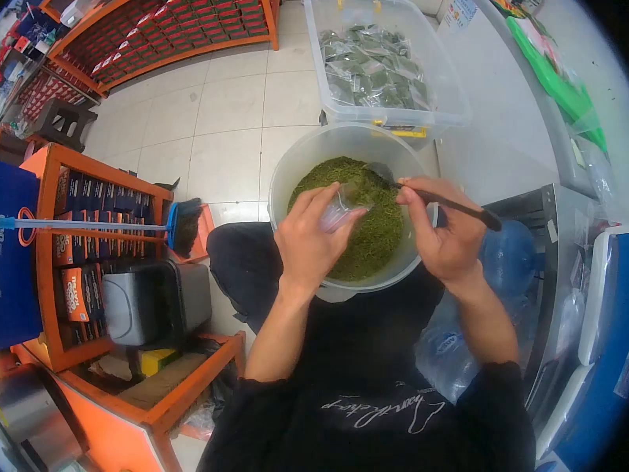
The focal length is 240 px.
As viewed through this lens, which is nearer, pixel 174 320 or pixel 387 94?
pixel 387 94

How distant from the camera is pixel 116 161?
114.3 centimetres

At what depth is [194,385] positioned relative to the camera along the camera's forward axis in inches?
19.82

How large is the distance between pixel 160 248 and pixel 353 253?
93.7cm

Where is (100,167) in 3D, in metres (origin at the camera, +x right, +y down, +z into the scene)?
(-0.784, -0.266, 0.603)

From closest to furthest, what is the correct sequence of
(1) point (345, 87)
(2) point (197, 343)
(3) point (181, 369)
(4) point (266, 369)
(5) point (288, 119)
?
1. (4) point (266, 369)
2. (1) point (345, 87)
3. (3) point (181, 369)
4. (2) point (197, 343)
5. (5) point (288, 119)

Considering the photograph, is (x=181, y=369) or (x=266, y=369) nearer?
(x=266, y=369)

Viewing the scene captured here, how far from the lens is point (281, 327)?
0.315 metres

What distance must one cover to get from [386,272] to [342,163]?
0.257m

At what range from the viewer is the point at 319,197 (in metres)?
0.297

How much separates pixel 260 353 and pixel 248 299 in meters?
0.211

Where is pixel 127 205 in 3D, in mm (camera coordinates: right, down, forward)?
(-776, -134, 783)

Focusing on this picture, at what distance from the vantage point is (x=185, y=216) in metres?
1.055

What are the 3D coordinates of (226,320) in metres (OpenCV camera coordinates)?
(-0.397, 0.389, 1.004)

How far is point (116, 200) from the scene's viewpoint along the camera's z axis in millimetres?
721

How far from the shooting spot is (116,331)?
56.7 cm

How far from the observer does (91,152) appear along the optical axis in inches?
45.88

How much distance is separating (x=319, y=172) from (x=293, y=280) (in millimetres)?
308

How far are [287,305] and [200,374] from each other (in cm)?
51.8

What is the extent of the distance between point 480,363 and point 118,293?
38.52 inches

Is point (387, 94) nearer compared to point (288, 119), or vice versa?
point (387, 94)

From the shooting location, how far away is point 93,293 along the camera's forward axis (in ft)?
1.666

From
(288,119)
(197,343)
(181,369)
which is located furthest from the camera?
(288,119)
